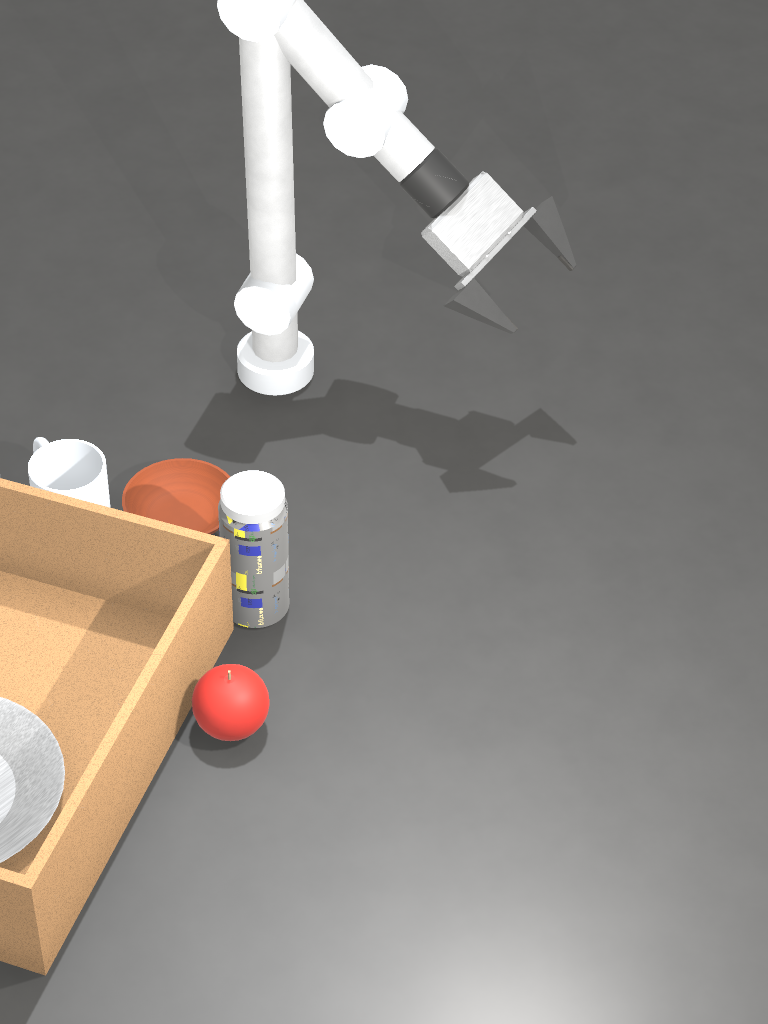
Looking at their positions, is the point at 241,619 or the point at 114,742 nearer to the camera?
the point at 114,742

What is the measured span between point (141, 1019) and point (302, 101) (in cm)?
130.2

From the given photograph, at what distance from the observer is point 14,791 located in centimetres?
178.5

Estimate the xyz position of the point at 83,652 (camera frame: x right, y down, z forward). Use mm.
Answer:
(-277, 130, 1905)

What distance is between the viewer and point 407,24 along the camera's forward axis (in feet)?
8.837

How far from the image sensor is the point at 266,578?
1883mm

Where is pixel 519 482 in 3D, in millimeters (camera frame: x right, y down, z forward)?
(137, -30, 2083)

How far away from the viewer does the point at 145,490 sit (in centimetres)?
204.6

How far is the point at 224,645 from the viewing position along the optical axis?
1918 millimetres

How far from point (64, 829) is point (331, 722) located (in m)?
0.318

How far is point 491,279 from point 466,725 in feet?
2.123

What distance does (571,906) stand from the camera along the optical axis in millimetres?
1721

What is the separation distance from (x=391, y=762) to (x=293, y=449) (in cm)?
41.6

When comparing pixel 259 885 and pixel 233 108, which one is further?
pixel 233 108

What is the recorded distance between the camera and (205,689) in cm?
180.6

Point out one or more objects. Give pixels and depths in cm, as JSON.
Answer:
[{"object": "jar", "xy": [256, 546], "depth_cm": 185.1}]

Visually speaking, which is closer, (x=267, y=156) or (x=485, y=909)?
(x=485, y=909)

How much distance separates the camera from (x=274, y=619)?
1.928 meters
